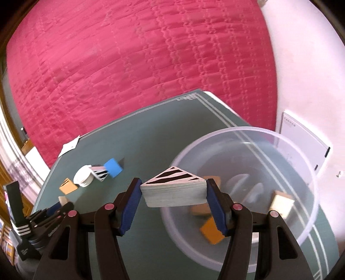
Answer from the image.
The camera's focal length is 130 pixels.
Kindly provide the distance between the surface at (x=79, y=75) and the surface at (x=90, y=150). Approximately 37.5 cm.
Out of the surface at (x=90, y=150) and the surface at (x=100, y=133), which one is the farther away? The surface at (x=100, y=133).
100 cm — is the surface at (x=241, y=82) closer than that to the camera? Yes.
